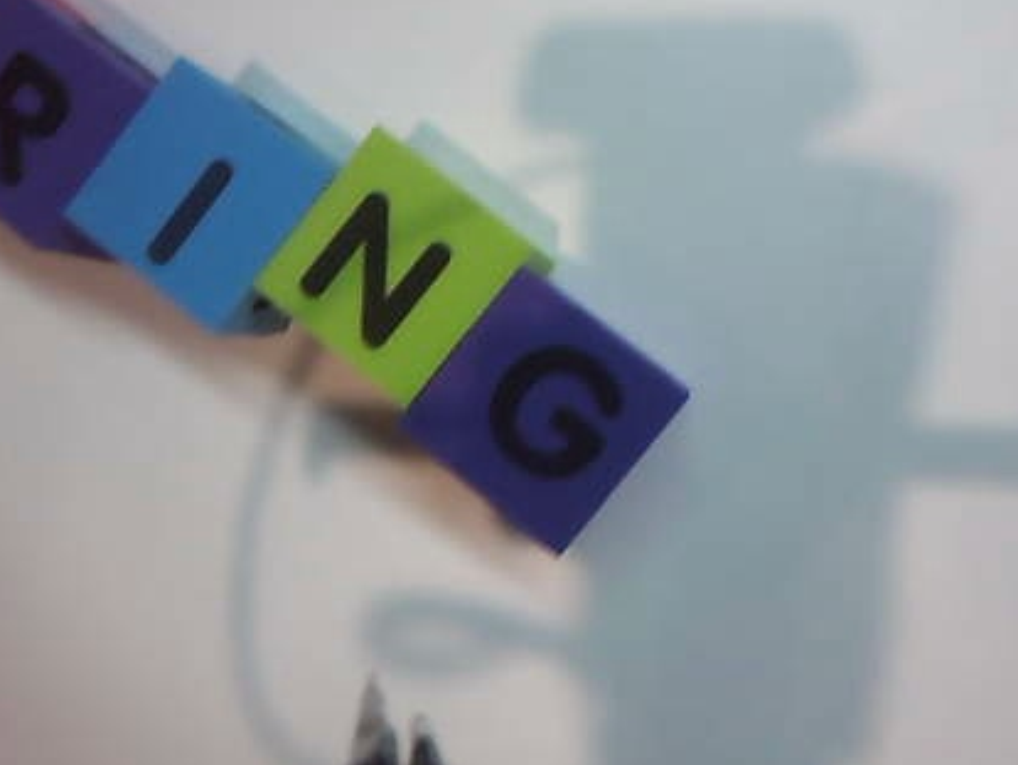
[request] From this photo, how wide is the light blue block @ (202, 188)?
A. 29 mm
B. 81 mm
C. 48 mm
D. 17 mm
[reply] C
[request] For a two-finger grasp, how wide is the purple block @ (547, 404)?
A. 31 mm
B. 119 mm
C. 49 mm
D. 76 mm
[reply] C
